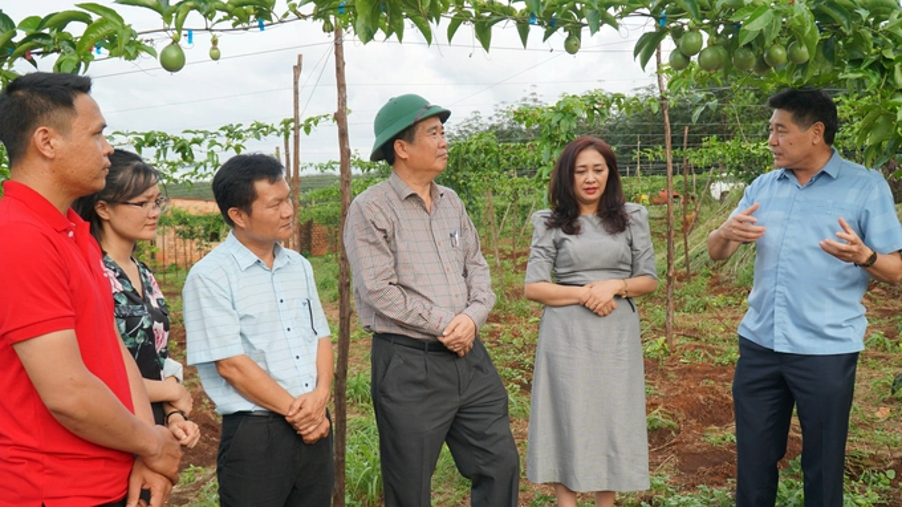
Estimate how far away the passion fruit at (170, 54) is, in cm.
186.2
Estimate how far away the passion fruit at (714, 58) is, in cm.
209.4
